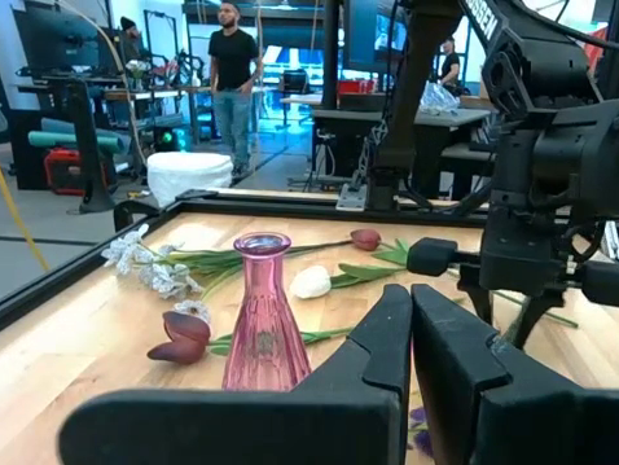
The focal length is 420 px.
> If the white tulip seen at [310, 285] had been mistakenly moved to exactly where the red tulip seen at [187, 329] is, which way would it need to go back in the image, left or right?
right
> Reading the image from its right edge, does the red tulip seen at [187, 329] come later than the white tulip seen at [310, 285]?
yes
